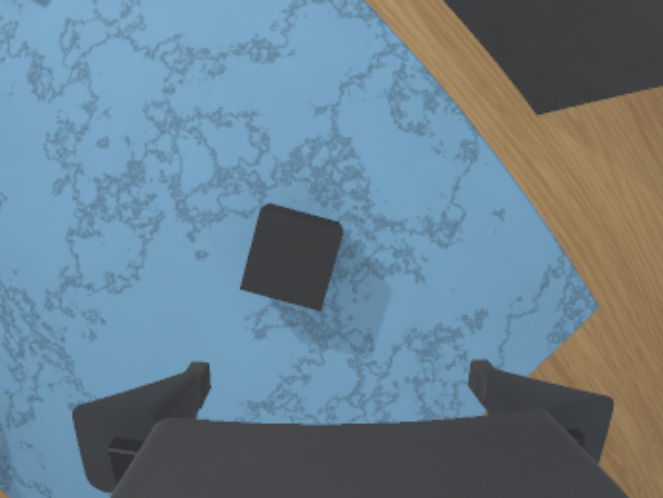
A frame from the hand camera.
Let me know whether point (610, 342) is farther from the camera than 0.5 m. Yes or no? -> Yes.
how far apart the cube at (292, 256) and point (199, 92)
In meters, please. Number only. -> 0.120
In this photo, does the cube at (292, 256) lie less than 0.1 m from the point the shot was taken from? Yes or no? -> No.
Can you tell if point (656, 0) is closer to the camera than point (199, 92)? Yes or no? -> No.
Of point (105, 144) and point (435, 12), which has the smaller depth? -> point (105, 144)
